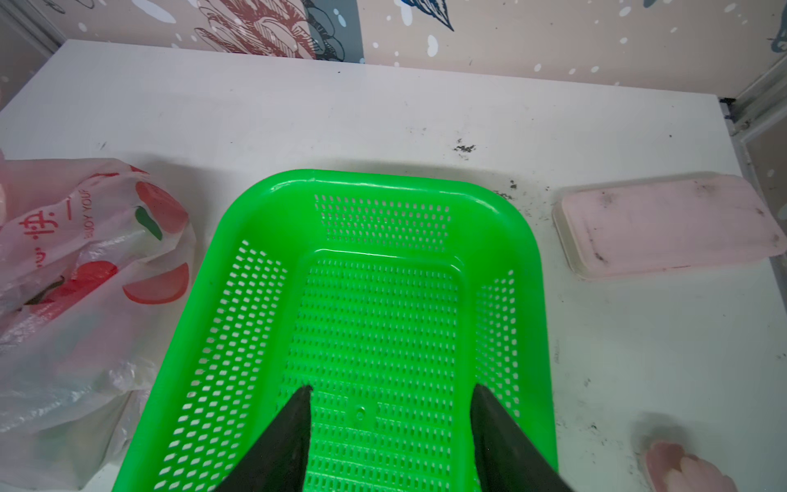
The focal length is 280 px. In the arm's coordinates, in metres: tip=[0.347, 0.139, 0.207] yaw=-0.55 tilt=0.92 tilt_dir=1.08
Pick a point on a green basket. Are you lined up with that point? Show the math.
Green basket: at (367, 288)
Where the gripper would land if lowered vertically: (407, 388)
Gap right in the picture ~ -0.041 m
Gap up in the picture ~ 0.095 m
Picture right, in the arm's axes = (cos(yaw), sin(yaw)) = (cos(-0.55), sin(-0.55)) = (0.853, -0.523)
Picture up, in the arm's axes = (-sin(yaw), cos(yaw)) = (0.523, 0.853)
Move = gap right * picture right + gap up * picture up = -0.041 * (0.853, -0.523) + 0.095 * (0.523, 0.853) = (0.015, 0.102) m
New position = tip + move = (0.347, 0.139) + (0.015, 0.102) = (0.362, 0.241) m
Length of the move = sqrt(0.015**2 + 0.102**2) = 0.103 m
Lined up (within 0.02 m)? 0.103 >= 0.02, so no
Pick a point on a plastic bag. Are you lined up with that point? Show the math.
Plastic bag: at (96, 234)
Where the gripper would land if lowered vertically: (407, 388)
Gap right in the picture ~ -0.270 m
Gap up in the picture ~ 0.119 m
Picture right, in the arm's axes = (cos(yaw), sin(yaw)) = (cos(-0.55), sin(-0.55)) = (0.853, -0.523)
Picture up, in the arm's axes = (-sin(yaw), cos(yaw)) = (0.523, 0.853)
Move = gap right * picture right + gap up * picture up = -0.270 * (0.853, -0.523) + 0.119 * (0.523, 0.853) = (-0.168, 0.243) m
New position = tip + move = (0.347, 0.139) + (-0.168, 0.243) = (0.179, 0.382) m
Length of the move = sqrt((-0.168)**2 + 0.243**2) = 0.295 m
Lined up (within 0.02 m)? 0.295 >= 0.02, so no
